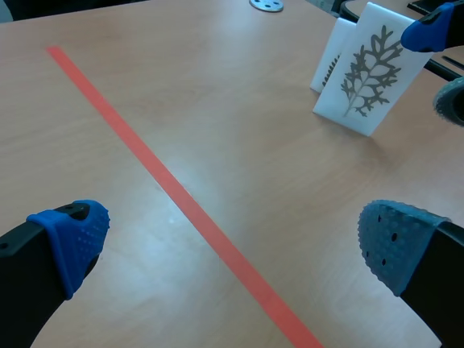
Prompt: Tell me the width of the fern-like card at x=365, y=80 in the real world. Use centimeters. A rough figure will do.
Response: 8cm

